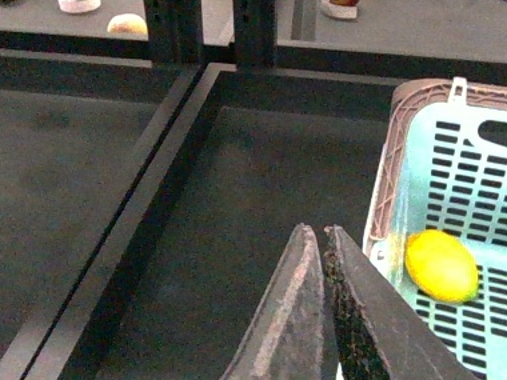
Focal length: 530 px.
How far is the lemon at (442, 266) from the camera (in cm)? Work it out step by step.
True size ~ 6.9 cm
Opposite edges: (442, 231), (442, 300)
Size in the image = 300 - 231 = 69 px
Depth = focal length * true size / size in the image = 530 * 6.9 / 69 = 53.0 cm
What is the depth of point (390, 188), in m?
0.362
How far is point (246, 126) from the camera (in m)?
0.851
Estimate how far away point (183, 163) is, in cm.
72.3
